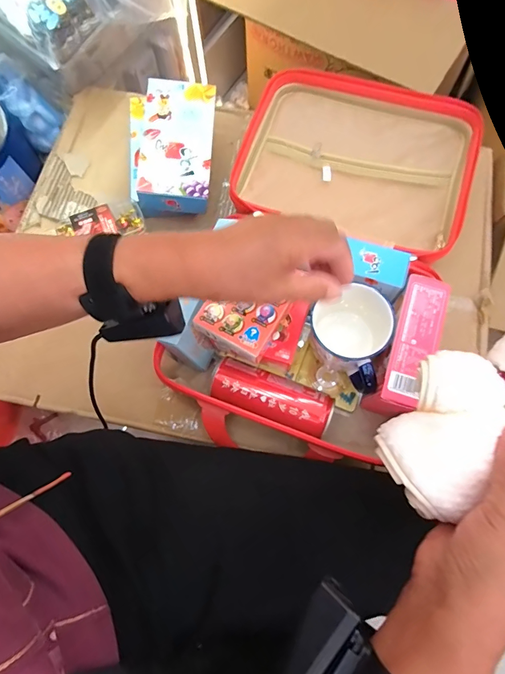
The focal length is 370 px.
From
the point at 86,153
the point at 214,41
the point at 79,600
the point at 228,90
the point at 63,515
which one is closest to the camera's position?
the point at 79,600

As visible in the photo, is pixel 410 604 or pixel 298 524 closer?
pixel 410 604

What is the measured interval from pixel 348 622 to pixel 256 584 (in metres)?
0.129

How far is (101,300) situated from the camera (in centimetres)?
27.9

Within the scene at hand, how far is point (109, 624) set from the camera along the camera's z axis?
0.897 ft

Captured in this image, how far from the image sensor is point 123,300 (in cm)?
28.7

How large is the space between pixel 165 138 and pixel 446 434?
500 mm

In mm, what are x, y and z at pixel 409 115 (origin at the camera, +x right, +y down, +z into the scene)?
(231, -325, 546)

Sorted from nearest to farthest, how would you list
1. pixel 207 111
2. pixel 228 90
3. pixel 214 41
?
1. pixel 207 111
2. pixel 214 41
3. pixel 228 90

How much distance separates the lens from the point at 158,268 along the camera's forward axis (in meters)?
0.267

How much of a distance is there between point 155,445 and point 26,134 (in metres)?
0.628

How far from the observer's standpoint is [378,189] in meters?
0.529

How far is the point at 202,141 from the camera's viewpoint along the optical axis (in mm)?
518

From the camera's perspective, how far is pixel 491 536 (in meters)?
0.220

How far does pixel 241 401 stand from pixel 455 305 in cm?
32.2

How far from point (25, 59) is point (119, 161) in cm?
28.5

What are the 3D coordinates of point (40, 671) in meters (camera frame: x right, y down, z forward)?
(-0.102, 0.160, 0.178)

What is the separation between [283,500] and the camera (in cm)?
37.7

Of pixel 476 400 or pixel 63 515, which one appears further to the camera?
pixel 63 515

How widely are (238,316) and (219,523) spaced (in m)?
0.213

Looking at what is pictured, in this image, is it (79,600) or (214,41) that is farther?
(214,41)

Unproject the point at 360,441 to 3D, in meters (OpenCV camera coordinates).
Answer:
(0.130, 0.126, 0.448)

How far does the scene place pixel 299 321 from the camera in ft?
1.449
